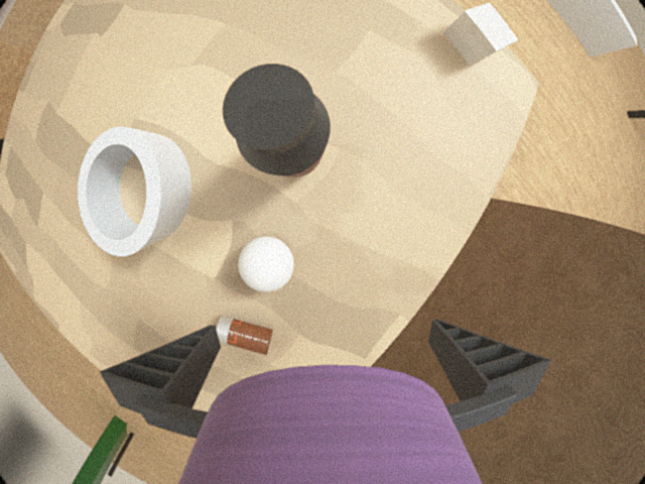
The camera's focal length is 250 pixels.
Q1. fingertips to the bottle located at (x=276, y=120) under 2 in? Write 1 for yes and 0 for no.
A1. 0

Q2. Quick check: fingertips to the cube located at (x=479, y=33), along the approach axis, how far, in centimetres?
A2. Around 6.8 cm.

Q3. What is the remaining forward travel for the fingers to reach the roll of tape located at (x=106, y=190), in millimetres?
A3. Around 77 mm.

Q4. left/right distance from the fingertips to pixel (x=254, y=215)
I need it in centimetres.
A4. Left 5.6 cm.

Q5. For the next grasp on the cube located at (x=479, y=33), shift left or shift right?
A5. Right.

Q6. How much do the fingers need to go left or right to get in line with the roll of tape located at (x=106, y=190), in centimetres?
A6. Left 20.2 cm.

